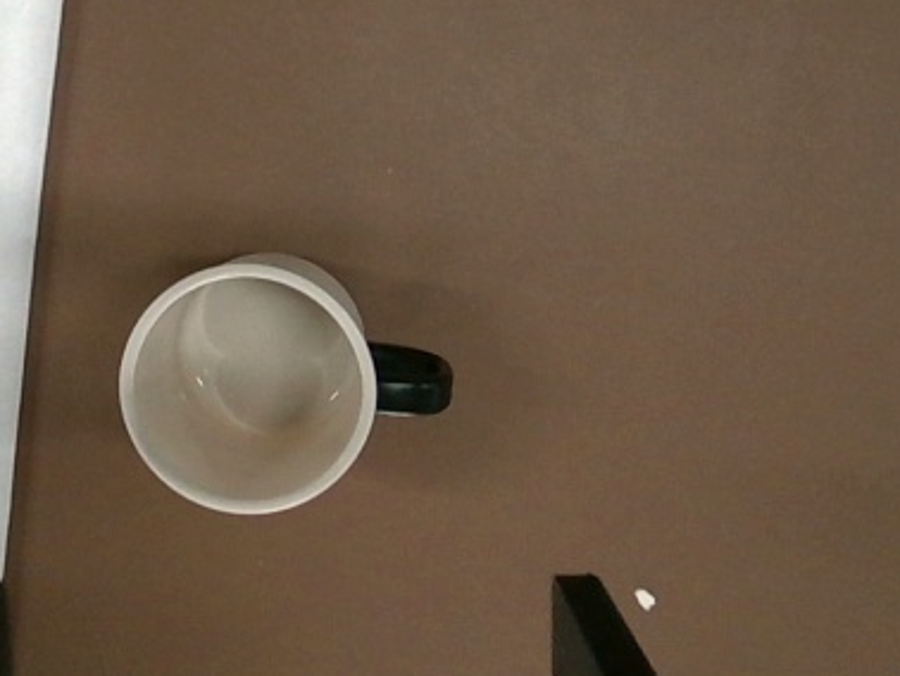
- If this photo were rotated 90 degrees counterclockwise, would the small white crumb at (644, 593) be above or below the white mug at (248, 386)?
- above
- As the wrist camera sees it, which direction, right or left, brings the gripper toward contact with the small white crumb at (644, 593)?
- right
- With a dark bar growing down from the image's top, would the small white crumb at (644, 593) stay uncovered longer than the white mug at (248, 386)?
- yes
